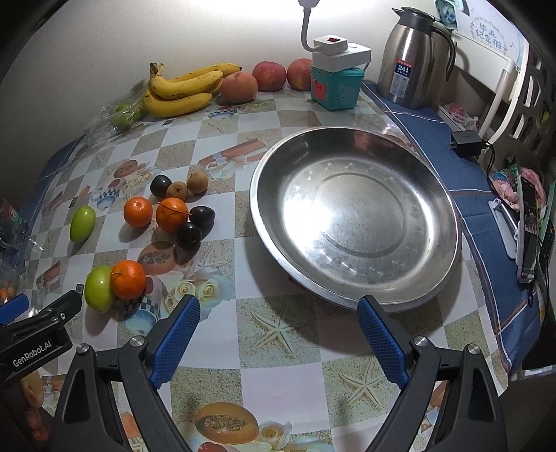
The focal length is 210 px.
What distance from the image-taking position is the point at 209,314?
0.17 metres

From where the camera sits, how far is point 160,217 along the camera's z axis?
193 mm

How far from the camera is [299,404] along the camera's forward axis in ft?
0.43

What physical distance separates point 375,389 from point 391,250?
0.14m

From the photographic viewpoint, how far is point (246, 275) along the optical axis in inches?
7.53

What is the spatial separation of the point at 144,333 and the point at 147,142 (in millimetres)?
323

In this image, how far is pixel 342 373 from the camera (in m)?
0.14

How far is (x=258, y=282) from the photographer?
0.19 metres

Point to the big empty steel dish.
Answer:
[354, 216]

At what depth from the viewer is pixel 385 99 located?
379 millimetres

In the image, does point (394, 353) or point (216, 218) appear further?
point (216, 218)

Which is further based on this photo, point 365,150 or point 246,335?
point 365,150

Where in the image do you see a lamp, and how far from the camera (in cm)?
(335,87), 28.6 cm

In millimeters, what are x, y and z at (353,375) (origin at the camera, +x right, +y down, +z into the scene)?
(64, 113, 142)

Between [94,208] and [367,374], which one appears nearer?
[367,374]

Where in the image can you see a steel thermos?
[408,59]

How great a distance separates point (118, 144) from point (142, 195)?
21.1cm

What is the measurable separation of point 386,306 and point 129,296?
0.23 metres

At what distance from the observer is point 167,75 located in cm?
35.9

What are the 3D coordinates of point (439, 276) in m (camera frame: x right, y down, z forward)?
(0.151, 0.034, 0.153)
